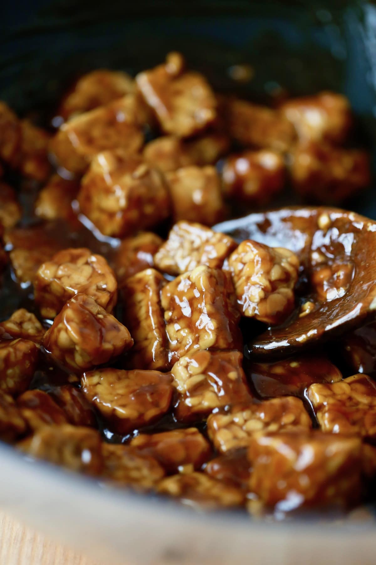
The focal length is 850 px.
Looking through the camera, the tempeh cube near (305, 469) is about fifteen centimetres away.
The estimate for the length of the tempeh cube near (305, 469) is two centimetres.
